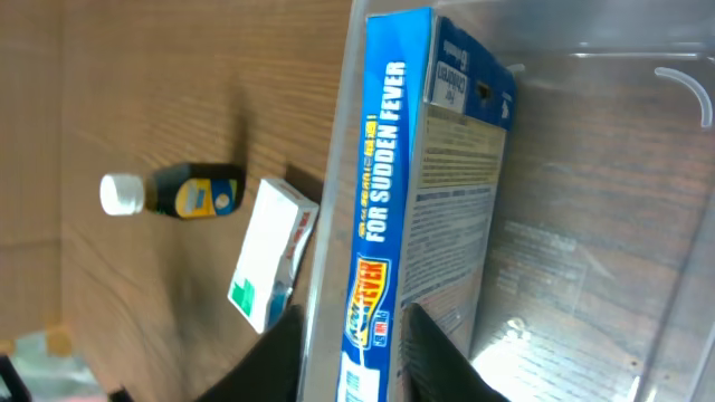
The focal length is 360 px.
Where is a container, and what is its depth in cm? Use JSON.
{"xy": [594, 329], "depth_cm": 17.6}
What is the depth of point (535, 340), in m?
0.19
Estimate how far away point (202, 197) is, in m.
0.32
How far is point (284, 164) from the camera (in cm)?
31.1
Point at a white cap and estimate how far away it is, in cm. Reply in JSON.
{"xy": [123, 185], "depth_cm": 26.9}
